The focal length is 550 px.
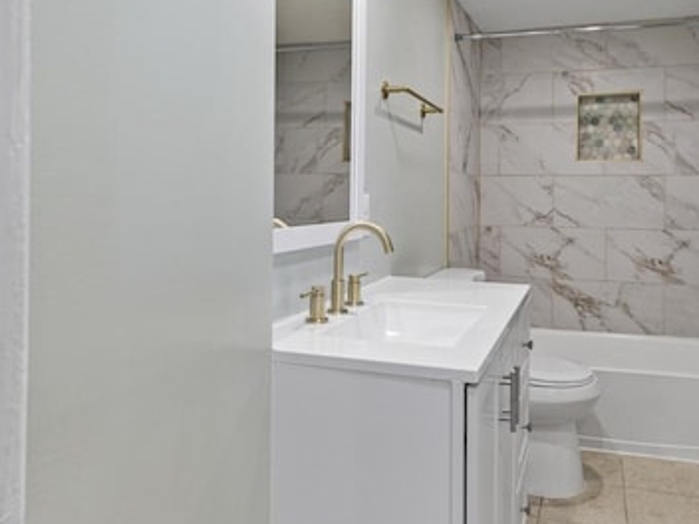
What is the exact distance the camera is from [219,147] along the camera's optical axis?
79 centimetres

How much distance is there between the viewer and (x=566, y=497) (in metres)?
2.30

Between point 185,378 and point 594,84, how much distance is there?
3361mm

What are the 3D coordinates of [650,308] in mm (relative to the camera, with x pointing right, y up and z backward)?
(1890, -291, -3259)

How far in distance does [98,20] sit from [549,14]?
10.2ft

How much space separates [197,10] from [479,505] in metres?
1.01

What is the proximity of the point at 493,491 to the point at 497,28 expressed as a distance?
3025 millimetres

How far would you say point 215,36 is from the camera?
2.51 ft

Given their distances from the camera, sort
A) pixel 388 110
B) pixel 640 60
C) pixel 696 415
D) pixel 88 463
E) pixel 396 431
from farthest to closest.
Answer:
pixel 640 60 → pixel 696 415 → pixel 388 110 → pixel 396 431 → pixel 88 463

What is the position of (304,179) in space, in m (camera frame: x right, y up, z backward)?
(-0.12, 0.24, -1.56)

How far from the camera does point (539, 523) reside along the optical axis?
7.06ft

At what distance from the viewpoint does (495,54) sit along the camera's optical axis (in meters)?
3.53

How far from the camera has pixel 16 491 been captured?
36 cm

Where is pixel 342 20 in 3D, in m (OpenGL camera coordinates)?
(-0.02, 0.76, -1.68)

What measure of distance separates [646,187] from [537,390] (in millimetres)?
1784

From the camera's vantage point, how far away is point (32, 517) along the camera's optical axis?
58cm

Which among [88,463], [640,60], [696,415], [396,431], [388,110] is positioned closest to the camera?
[88,463]

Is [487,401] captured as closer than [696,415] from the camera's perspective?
Yes

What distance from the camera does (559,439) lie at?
2.32 m

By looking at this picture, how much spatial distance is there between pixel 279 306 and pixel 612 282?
8.65 ft

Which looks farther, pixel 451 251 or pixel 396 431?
pixel 451 251

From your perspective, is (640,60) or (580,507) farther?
(640,60)

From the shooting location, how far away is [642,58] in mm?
3136
